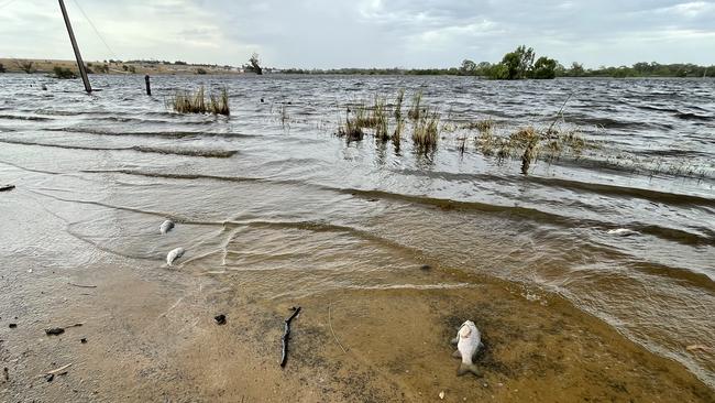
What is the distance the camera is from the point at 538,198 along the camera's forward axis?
662 centimetres

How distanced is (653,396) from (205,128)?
49.5 ft

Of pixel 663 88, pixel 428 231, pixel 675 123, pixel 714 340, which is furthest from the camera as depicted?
pixel 663 88

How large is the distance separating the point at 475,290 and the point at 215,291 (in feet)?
8.59

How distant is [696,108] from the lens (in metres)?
20.7

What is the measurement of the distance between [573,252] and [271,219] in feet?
13.5

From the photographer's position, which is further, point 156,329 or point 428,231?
point 428,231

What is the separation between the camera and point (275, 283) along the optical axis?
3900 millimetres

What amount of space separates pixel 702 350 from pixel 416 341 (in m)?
2.27

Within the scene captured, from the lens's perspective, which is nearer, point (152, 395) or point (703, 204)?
point (152, 395)

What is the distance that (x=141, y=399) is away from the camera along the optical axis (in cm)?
247

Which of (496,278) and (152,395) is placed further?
(496,278)

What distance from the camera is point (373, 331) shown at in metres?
3.17

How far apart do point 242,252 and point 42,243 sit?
2.55 m

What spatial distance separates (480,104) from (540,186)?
16.9 meters

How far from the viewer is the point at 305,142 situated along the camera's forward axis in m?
11.7

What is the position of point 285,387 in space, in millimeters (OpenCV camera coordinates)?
(-499, 1283, 2594)

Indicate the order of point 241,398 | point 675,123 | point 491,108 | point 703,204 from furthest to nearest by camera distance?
1. point 491,108
2. point 675,123
3. point 703,204
4. point 241,398

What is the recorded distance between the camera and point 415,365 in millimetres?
2793

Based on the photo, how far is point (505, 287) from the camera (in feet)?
12.5

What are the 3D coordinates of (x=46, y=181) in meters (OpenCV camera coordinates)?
(-6.08, -0.40, 7.33)

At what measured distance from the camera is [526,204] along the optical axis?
249 inches

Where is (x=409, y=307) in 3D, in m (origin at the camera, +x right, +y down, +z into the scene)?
(0.49, 0.99, 3.50)
